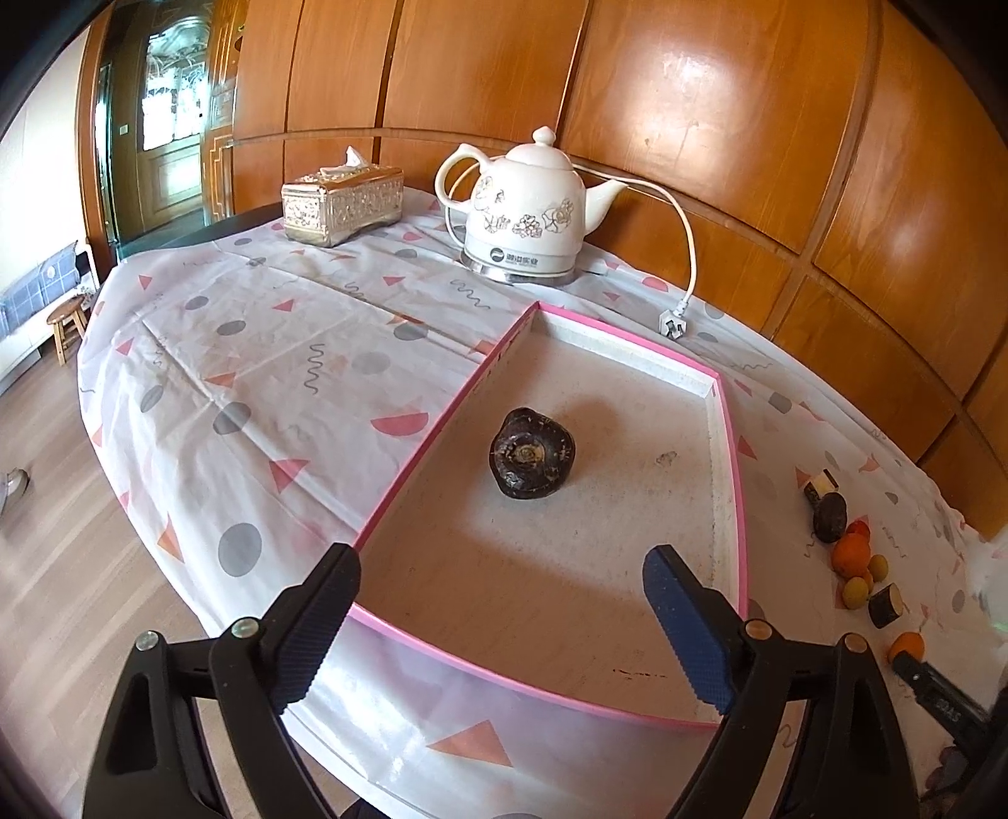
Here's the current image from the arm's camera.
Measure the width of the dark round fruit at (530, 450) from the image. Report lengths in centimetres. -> 4.5
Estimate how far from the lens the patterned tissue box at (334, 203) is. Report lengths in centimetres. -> 41.8
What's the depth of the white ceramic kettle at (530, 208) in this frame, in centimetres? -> 36.8
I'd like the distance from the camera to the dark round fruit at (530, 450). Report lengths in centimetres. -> 20.7
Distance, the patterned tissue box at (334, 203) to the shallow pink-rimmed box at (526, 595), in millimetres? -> 520
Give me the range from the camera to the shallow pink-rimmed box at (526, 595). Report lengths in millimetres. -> 177
